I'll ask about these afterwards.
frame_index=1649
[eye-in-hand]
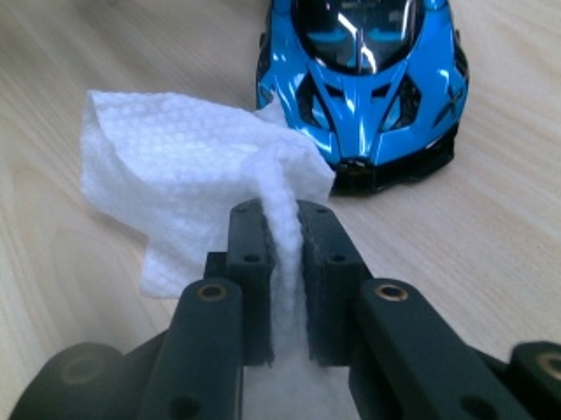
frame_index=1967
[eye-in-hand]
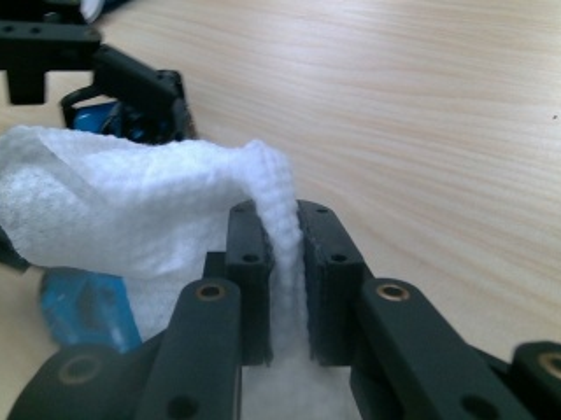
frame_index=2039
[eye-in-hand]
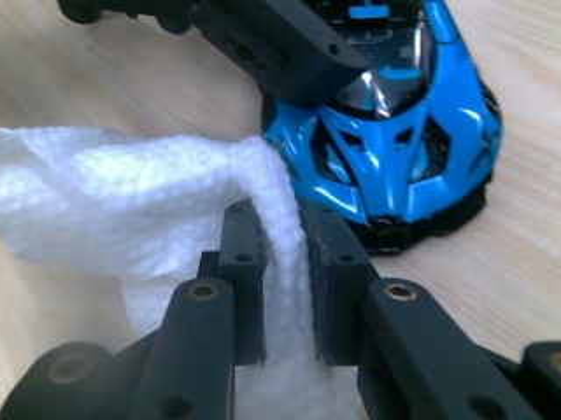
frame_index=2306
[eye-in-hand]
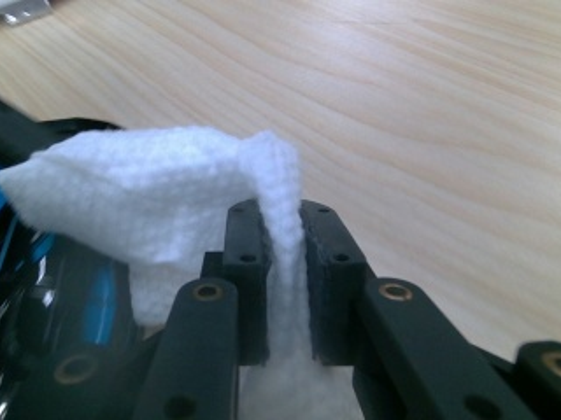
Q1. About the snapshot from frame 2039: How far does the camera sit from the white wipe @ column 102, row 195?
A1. 88 mm

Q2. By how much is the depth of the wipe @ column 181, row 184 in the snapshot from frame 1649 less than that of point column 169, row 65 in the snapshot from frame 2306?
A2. 92 mm

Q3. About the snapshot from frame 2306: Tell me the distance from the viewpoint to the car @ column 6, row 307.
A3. 95 mm

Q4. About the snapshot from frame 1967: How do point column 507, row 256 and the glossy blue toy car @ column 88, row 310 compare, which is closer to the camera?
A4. The glossy blue toy car @ column 88, row 310

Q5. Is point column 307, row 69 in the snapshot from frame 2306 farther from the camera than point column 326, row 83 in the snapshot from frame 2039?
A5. Yes

